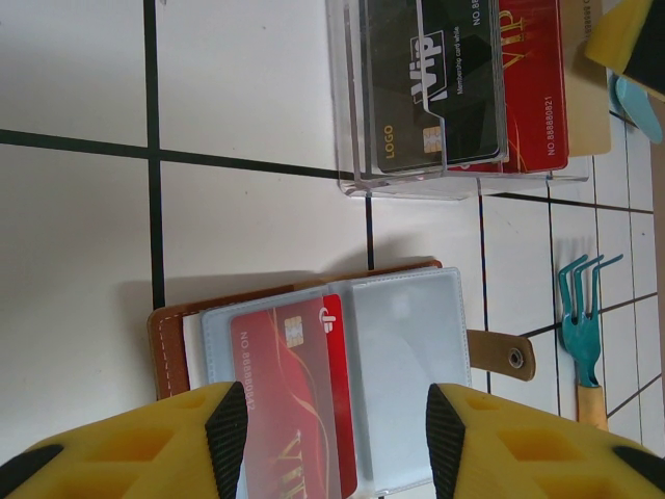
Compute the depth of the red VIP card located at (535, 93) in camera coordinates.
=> Estimated at 19.1 cm.
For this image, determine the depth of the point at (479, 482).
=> Approximately 6.3 cm.
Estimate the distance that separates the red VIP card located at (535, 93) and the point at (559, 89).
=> It's about 1.1 cm.
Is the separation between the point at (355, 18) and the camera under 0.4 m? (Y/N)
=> Y
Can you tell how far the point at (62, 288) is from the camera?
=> I'd say 12.1 cm.
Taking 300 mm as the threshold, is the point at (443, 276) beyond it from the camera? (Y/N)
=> N
